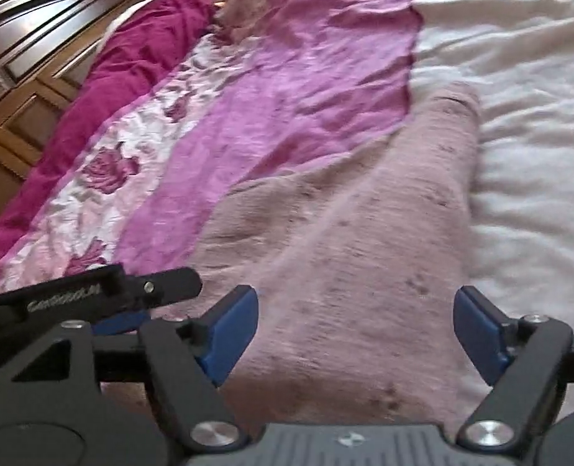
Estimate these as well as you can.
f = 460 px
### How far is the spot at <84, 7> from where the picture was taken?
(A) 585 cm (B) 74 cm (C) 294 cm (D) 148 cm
D

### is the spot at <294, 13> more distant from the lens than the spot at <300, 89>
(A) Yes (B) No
A

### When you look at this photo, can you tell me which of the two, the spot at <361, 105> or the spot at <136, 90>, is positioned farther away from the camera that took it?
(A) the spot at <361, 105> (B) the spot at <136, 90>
B

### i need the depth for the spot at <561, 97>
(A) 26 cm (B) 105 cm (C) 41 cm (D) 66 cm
A

